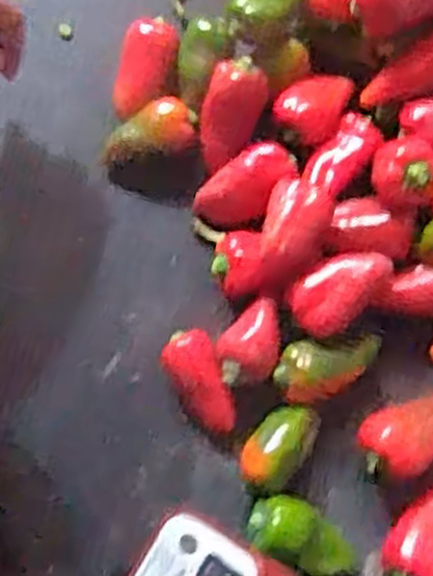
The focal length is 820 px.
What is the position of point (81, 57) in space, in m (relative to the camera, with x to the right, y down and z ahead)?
(-0.110, -0.188, 0.661)

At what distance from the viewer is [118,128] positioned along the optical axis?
0.628 meters

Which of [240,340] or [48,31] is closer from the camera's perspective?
[240,340]

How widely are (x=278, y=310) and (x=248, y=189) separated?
0.095m

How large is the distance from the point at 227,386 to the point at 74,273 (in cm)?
15.1

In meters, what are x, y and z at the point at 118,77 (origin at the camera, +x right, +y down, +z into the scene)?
(-0.078, -0.168, 0.646)

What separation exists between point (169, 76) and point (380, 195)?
19.3cm

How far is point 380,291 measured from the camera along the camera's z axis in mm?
602

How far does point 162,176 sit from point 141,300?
97mm

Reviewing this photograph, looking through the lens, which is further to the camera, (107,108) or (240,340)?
(107,108)

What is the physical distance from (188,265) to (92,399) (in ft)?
0.398

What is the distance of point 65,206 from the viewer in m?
0.645

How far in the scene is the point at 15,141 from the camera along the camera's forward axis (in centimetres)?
64.5

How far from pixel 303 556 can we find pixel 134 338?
19.4cm

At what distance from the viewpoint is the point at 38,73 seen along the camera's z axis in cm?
65.7

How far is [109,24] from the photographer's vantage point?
67.1cm

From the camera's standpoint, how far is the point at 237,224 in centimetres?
62.4

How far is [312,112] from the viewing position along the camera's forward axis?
0.623 m

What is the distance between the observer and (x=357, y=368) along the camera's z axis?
1.986 ft

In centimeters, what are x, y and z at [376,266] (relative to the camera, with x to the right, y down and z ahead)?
(11.3, -1.6, 58.1)

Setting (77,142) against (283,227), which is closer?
(283,227)
